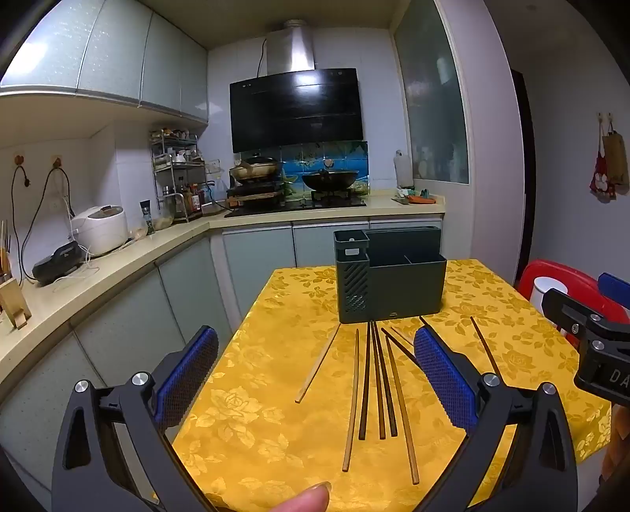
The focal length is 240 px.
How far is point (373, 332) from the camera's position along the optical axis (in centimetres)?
41.4

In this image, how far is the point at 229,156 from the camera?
5.075ft

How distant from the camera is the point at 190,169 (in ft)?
4.566

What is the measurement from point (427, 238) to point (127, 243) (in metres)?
1.168

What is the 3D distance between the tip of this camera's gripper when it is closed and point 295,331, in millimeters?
327

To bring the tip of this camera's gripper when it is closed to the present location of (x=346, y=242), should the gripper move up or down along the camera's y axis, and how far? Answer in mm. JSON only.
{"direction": "up", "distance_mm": 66}

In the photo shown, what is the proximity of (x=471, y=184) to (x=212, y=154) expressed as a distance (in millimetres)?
1639

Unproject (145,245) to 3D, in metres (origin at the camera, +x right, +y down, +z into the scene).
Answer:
(-0.679, -0.063, 0.807)

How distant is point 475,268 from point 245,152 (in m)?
1.547

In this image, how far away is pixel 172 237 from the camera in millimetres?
881

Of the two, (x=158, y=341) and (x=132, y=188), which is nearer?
(x=158, y=341)

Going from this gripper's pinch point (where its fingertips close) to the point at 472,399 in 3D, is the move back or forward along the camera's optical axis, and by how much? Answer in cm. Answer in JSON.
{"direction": "back", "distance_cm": 7.1}

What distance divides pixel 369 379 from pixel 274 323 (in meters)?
0.230

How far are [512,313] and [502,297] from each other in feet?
0.231

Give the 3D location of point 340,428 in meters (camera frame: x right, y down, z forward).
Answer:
(0.031, 0.199, 0.239)

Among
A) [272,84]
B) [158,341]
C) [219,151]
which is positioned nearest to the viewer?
[158,341]

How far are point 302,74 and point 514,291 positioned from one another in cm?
159.4

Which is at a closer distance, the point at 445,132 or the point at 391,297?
the point at 391,297

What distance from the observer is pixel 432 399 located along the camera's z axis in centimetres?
25.4

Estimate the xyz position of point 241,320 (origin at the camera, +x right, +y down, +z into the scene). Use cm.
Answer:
(-42.9, 34.1, 135.1)

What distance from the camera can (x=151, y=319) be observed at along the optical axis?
688 millimetres

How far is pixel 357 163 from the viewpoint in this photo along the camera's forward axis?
1534 millimetres

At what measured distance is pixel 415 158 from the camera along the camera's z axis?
138.8cm

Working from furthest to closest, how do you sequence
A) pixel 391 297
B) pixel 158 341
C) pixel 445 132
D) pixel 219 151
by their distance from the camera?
1. pixel 219 151
2. pixel 445 132
3. pixel 158 341
4. pixel 391 297

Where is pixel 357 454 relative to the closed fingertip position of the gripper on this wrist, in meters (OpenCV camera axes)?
(0.047, 0.176, 0.070)

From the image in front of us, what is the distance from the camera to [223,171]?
1.576 metres
